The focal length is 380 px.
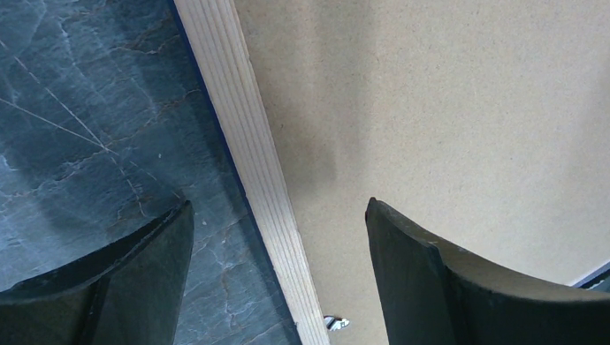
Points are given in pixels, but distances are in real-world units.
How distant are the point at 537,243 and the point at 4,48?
12.69 inches

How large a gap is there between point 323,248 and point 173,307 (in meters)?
0.082

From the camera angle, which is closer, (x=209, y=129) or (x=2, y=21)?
(x=2, y=21)

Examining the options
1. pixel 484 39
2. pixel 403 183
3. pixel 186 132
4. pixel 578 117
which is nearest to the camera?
pixel 186 132

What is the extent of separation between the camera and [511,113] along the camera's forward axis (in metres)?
0.191

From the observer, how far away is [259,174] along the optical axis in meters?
0.132

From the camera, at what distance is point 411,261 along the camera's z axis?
0.332ft

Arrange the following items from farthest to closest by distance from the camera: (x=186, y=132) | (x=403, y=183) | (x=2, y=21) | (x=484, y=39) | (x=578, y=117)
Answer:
(x=578, y=117), (x=403, y=183), (x=484, y=39), (x=186, y=132), (x=2, y=21)

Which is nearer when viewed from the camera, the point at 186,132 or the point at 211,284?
the point at 186,132

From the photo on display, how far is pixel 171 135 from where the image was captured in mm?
131

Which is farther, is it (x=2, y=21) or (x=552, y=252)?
(x=552, y=252)

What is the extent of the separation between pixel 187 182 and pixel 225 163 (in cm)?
1.6

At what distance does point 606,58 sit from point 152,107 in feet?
0.731

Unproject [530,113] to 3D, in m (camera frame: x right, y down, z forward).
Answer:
(0.114, -0.030, 0.198)

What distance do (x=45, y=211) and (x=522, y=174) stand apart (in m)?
0.234

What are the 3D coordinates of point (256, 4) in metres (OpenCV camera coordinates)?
(-0.014, -0.050, 0.112)

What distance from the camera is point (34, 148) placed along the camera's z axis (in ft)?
0.369

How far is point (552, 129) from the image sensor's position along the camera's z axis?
0.214m

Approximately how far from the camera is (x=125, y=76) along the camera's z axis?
114 millimetres

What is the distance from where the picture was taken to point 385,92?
15.0 cm

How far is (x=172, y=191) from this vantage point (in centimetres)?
14.2

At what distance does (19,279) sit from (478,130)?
20.2cm

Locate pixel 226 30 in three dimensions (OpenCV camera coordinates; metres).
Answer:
(-0.021, -0.039, 0.102)
